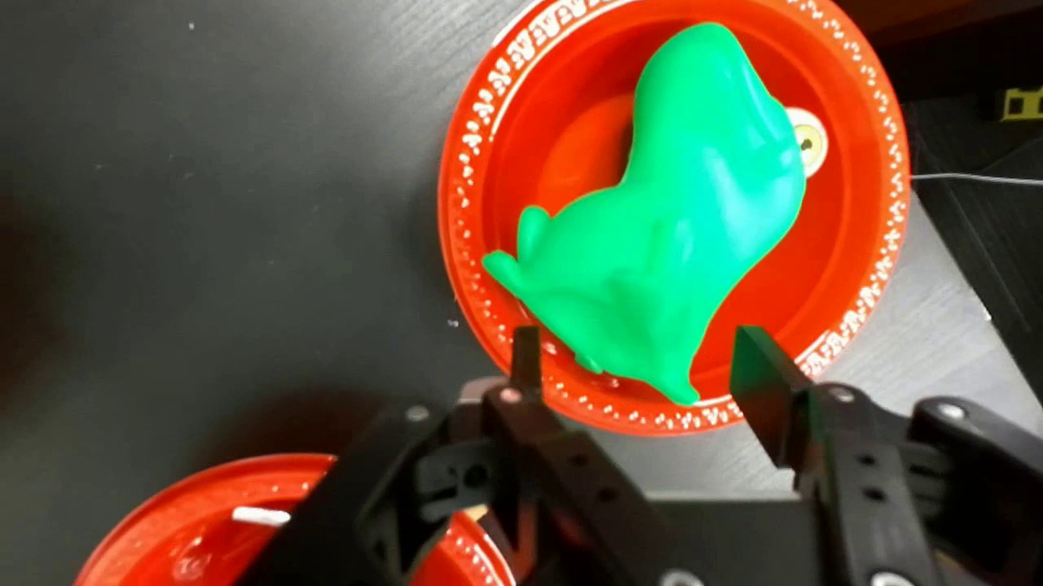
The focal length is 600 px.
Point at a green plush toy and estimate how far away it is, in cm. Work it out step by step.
Position in the image: (684, 212)
Edge pixels: (572, 351), (779, 103)
Span in the image = √((779 - 572)² + (351 - 103)²) = 323 px
Physical span ≈ 10.9 cm
Depth = focal length × physical span / span in the image = 600 × 10.9 / 323 = 20.2 cm
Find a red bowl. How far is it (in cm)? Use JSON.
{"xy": [562, 166], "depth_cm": 25.2}
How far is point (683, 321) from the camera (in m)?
0.195
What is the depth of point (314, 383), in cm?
26.3
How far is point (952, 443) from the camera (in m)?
0.111
